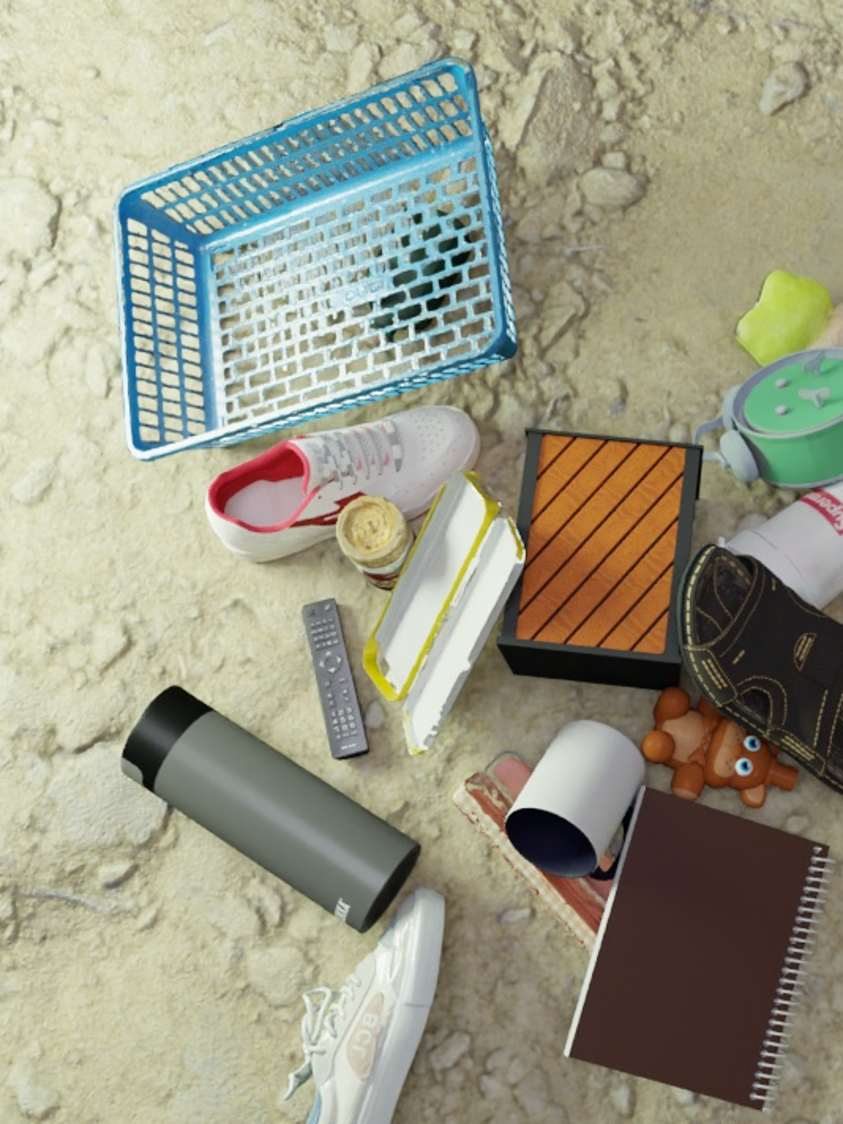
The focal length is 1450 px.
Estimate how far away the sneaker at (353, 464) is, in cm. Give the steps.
Edge pixels: (210, 521), (479, 438)
True span parallel to the image plane ≈ 23.6 cm
Span in the image = √((479 − 210)² + (521 − 438)²) = 282 px
Depth = focal length × true span ÷ span in the image = 1450 × 23.6 ÷ 282 = 121.3 cm
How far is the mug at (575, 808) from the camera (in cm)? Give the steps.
Edge pixels: (623, 734), (540, 870)
True span parallel to the image plane ≈ 12.5 cm
Span in the image = √((623 − 540)² + (870 − 734)²) = 159 px
Depth = focal length × true span ÷ span in the image = 1450 × 12.5 ÷ 159 = 114.0 cm
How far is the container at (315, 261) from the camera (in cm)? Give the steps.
Edge pixels: (119, 320), (499, 202)
True span parallel to the image plane ≈ 33.2 cm
Span in the image = √((499 − 119)² + (320 − 202)²) = 398 px
Depth = focal length × true span ÷ span in the image = 1450 × 33.2 ÷ 398 = 121.0 cm
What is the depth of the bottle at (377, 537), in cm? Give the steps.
Edge pixels: (377, 495), (378, 588)
True span parallel to the image plane ≈ 7.6 cm
Span in the image = √((378 − 377)² + (588 − 495)²) = 93 px
Depth = focal length × true span ÷ span in the image = 1450 × 7.6 ÷ 93 = 118.5 cm
